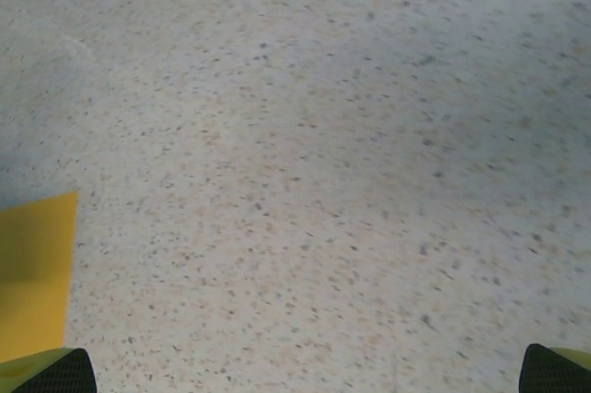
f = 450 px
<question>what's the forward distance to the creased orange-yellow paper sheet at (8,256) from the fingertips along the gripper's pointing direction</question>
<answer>24.8 cm</answer>
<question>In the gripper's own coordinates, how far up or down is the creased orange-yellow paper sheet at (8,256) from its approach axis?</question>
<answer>13.3 cm down</answer>
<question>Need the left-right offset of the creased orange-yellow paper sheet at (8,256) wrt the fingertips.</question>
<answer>25.0 cm to the left</answer>
